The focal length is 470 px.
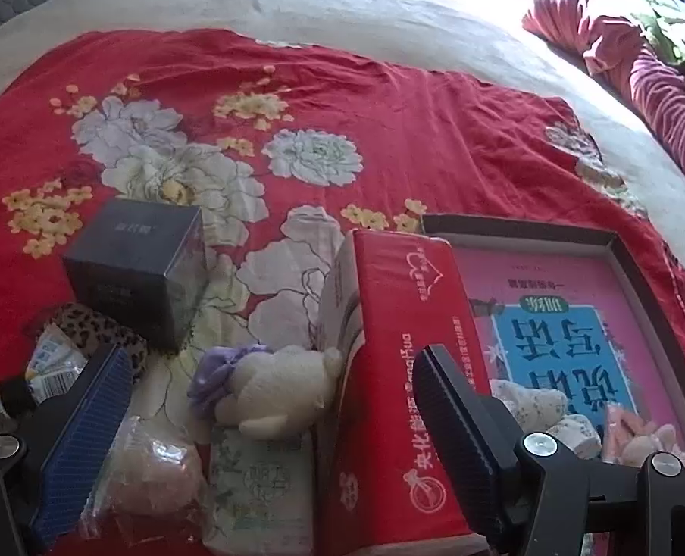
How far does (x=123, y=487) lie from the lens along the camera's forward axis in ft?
0.62

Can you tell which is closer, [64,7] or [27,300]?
[27,300]

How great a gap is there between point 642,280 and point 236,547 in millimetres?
396

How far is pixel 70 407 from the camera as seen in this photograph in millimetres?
83

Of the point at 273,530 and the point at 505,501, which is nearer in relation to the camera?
the point at 505,501

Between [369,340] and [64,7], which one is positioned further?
[64,7]

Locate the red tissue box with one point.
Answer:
[400, 391]

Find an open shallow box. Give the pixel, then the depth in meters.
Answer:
(597, 338), 0.357 meters

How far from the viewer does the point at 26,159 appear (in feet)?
1.30

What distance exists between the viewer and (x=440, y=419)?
103 mm

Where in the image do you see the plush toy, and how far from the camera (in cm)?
[279,387], 21.9 cm

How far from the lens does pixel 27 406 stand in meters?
0.21

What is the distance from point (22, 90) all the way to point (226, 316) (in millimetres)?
446

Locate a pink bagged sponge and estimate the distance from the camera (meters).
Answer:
(154, 478), 0.199 meters

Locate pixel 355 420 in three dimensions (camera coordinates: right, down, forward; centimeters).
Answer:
(0.7, 6.4, 20.5)

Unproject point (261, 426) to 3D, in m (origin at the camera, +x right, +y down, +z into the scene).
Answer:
(-0.035, 0.069, 0.207)

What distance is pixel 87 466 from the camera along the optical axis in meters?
0.08

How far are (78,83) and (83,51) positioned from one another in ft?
0.28

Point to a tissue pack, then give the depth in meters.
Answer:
(260, 489), 0.223 meters

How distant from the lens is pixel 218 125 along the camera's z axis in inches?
19.42

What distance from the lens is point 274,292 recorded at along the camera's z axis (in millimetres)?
339

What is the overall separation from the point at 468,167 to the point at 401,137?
0.292 feet
